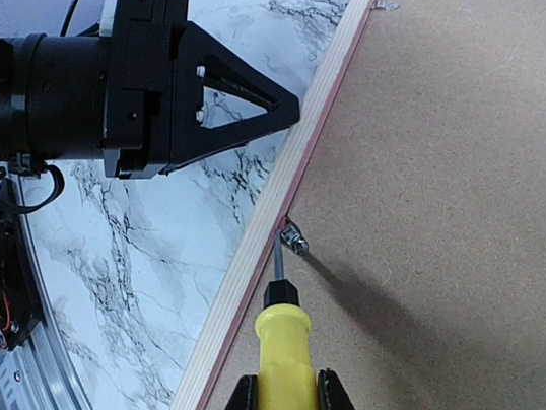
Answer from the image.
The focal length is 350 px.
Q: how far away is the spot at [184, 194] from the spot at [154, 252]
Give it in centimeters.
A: Approx. 4.3 centimetres.
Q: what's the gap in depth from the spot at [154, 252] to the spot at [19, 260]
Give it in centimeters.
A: Approx. 4.5 centimetres.
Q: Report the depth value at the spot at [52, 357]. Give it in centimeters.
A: Approx. 22.5 centimetres.
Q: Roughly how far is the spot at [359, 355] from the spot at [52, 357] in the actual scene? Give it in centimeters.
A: Approx. 23.8 centimetres.
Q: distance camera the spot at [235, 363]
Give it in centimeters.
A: Approx. 16.7 centimetres.
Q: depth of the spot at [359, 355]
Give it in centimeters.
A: Approx. 14.6 centimetres.
